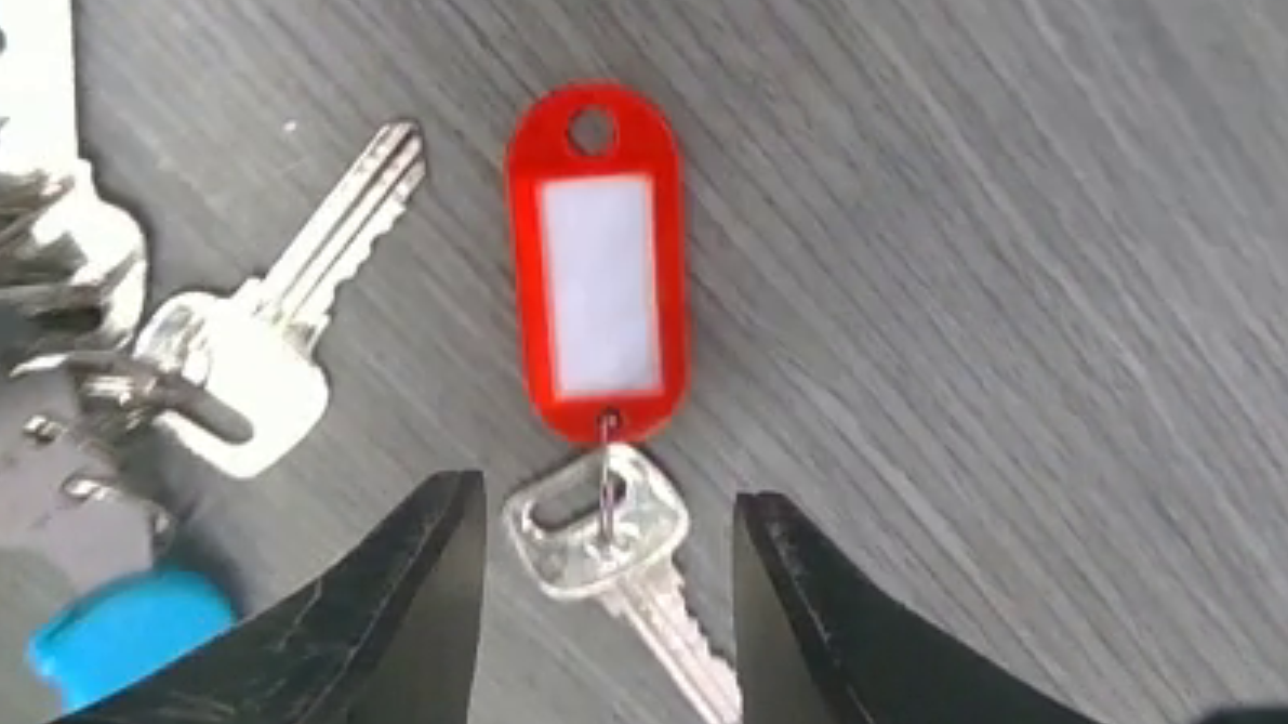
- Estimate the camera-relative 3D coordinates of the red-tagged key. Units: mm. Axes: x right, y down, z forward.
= [-4, -23, 160]
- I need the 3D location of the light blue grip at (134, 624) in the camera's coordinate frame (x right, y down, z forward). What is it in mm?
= [-65, 35, 168]
